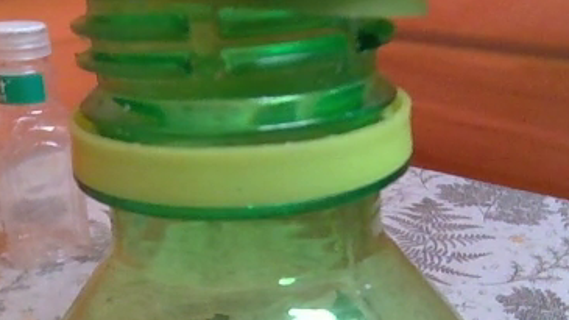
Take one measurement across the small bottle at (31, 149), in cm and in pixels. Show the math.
Real size ≈ 16.2 cm
Edges: (8, 22), (51, 260)
Size in the image = √((51 - 8)² + (260 - 22)²) = 242 px
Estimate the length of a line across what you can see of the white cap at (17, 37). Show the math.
Real size ≈ 2.5 cm
Edges: (17, 21), (17, 60)
Size in the image = 60 - 21 = 39 px
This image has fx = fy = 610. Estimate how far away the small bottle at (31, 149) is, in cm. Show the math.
Distance = focal length · real size / size in the image = 610 · 16.2 / 242 = 40.8 cm
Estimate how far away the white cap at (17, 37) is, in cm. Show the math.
Distance = focal length · real size / size in the image = 610 · 2.5 / 39 = 39.1 cm
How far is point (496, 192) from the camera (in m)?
0.585
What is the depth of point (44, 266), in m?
0.438
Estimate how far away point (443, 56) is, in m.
0.632
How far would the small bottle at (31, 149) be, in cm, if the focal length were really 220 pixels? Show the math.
Distance = focal length · real size / size in the image = 220 · 16.2 / 242 = 14.7 cm
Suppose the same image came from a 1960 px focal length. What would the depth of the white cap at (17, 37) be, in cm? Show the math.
Distance = focal length · real size / size in the image = 1960 · 2.5 / 39 = 125.6 cm
